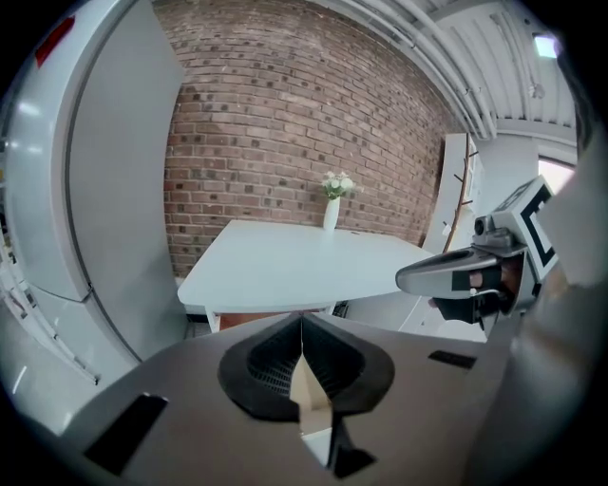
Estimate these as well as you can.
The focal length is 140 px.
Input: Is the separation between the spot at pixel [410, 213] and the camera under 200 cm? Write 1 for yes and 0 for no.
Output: 1
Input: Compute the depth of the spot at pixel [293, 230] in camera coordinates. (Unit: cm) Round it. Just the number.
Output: 72
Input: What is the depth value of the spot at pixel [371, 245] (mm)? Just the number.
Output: 716
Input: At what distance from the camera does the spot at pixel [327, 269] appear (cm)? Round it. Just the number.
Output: 39
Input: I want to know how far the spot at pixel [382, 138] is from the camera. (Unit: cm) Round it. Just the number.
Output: 80
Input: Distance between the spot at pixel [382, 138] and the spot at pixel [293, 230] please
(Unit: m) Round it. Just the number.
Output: 0.92
